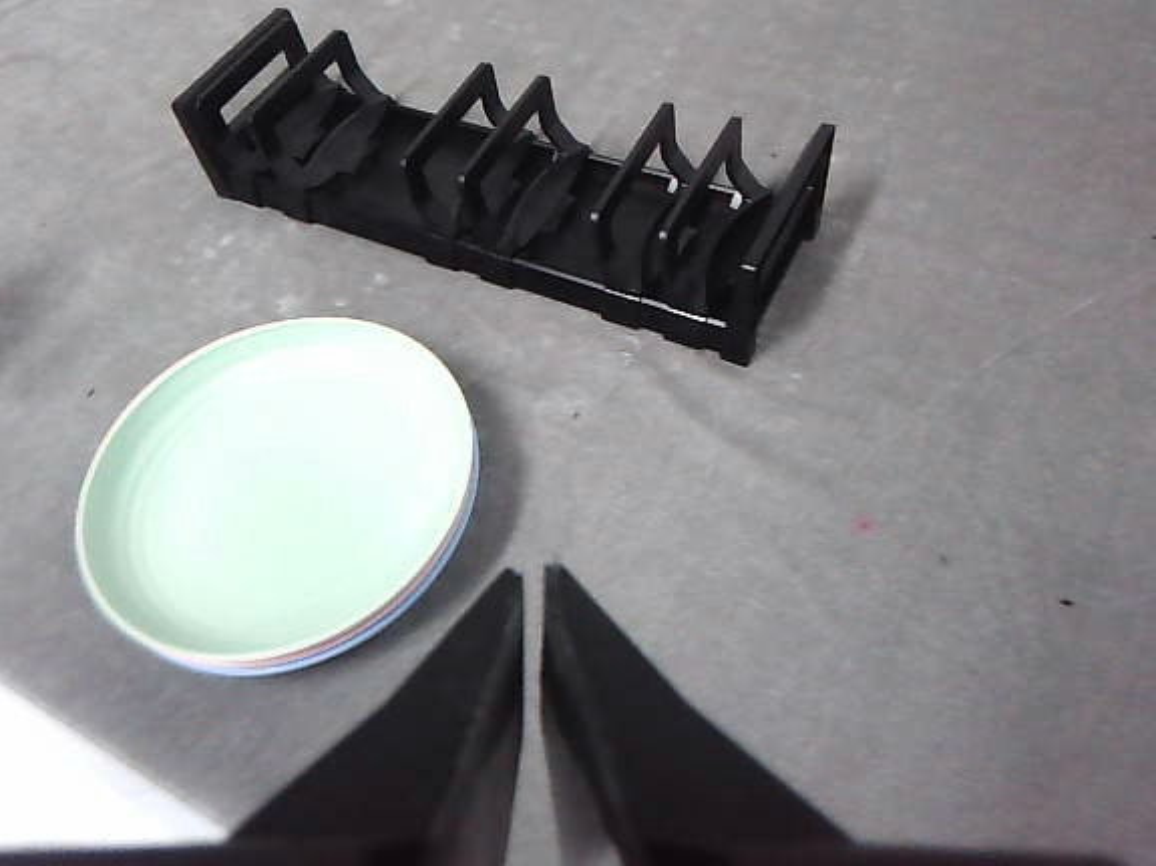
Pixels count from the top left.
- What's the actual width across the pale green plate (centimeters)?
- About 20.3 cm.
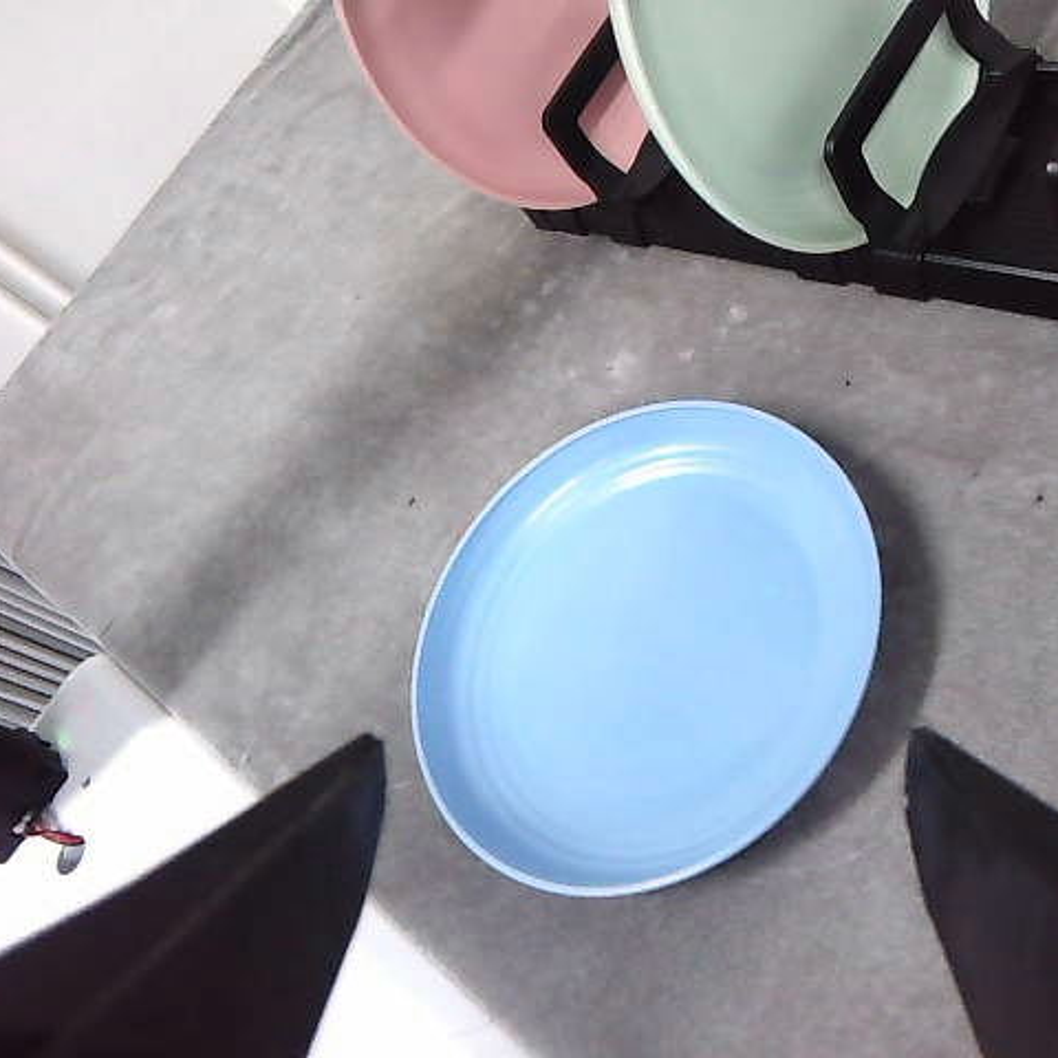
- What's the actual width across the blue plate at pixel [651, 638] (centimeters)?
- About 19.4 cm.
